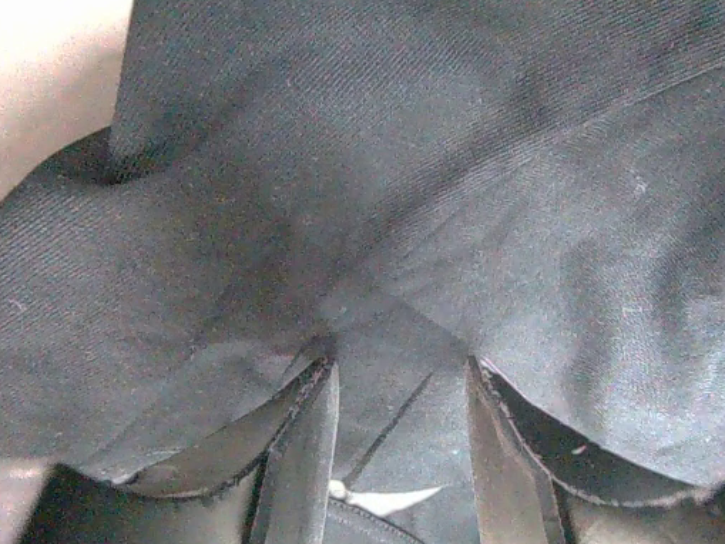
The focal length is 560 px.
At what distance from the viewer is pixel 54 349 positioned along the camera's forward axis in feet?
0.399

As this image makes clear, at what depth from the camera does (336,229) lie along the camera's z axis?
0.117m

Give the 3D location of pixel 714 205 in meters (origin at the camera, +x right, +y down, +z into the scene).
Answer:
(0.074, -0.014, 0.112)

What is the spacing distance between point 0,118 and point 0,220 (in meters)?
0.024

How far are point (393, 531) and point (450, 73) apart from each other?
0.168m

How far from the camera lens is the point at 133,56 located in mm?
95

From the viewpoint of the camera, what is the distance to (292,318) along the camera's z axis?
131 millimetres

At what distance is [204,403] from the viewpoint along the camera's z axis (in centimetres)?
14.3

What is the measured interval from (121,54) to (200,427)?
9.3 cm

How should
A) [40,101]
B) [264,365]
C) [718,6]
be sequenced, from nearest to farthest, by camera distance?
[718,6] < [40,101] < [264,365]

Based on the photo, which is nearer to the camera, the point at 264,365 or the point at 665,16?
the point at 665,16

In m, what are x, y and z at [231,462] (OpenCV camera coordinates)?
(-0.017, 0.025, 0.072)

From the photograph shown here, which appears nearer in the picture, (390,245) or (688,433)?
(390,245)

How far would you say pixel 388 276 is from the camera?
0.412 ft

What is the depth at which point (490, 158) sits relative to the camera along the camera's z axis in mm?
106

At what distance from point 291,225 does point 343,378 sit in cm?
4.9

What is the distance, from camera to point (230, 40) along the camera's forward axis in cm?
9.4

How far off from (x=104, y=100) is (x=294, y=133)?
0.039 metres

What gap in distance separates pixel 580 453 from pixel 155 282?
0.087 m

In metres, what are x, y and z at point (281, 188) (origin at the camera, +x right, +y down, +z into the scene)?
(-0.016, -0.016, 0.110)

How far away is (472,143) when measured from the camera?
105 millimetres

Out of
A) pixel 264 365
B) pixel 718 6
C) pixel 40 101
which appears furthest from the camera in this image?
pixel 264 365

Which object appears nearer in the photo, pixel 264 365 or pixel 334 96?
pixel 334 96
